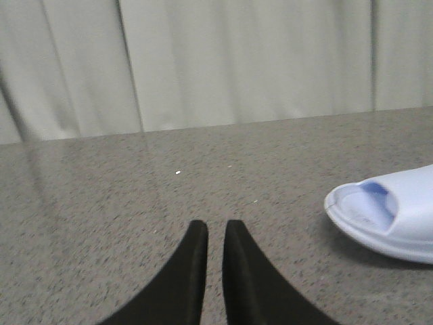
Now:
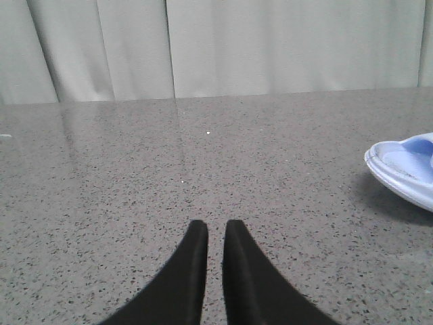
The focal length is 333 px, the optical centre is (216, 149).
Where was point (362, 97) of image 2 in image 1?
[323, 124]
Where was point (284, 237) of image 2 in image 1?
hidden
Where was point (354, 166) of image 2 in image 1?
[318, 205]
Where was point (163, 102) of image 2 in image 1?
[131, 137]
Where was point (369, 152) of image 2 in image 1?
[328, 198]
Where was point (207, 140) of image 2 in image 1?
[177, 181]
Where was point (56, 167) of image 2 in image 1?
[23, 222]
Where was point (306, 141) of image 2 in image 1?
[272, 177]
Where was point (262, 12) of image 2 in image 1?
[224, 48]
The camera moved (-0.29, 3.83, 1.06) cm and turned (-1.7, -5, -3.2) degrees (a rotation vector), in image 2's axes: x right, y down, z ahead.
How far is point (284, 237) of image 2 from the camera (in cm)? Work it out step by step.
Same point in image 1: hidden, so can't triangulate
Depth ≈ 24.7 cm
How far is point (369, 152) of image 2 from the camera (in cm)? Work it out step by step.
Same point in image 1: (328, 198)
Lens distortion: small
Corrected for the turn = (328, 198) rotated by (1.7, 5, 3.2) degrees = (358, 197)
Parallax in y = 197 − 152 = 45 px
Pixels from centre = 197 − 149 = 48 px
Depth = (focal length × move down − pixels from centre × move ahead) / parallax = (333 × 3.83 − 48 × 1.06) / 45 = (1275.39 − 50.88) / 45 = 1224.51 / 45 = 27.2 cm
